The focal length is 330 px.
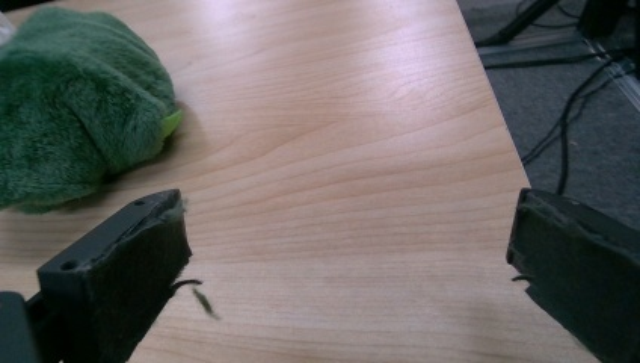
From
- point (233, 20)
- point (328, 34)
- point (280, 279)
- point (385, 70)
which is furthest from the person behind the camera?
point (233, 20)

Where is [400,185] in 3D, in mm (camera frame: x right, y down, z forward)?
(39, 1, 156)

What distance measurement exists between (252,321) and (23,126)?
14.9 cm

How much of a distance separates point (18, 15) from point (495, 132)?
63.8 centimetres

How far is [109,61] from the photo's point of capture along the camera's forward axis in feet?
0.597

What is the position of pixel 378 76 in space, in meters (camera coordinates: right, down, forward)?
(0.038, -0.068, 0.211)

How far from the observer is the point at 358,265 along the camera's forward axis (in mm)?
137

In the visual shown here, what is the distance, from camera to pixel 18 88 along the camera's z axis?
15.8cm

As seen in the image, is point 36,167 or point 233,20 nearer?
point 36,167

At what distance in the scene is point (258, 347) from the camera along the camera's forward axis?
12.6 cm

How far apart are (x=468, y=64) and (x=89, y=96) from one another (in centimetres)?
21.4

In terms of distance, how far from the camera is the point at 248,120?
21.1 centimetres

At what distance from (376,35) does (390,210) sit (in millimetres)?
150

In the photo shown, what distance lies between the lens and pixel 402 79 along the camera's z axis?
203mm

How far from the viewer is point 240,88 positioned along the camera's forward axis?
23.5cm

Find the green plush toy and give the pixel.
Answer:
[68, 114]

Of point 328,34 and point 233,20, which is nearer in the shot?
point 328,34

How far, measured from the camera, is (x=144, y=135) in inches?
7.27
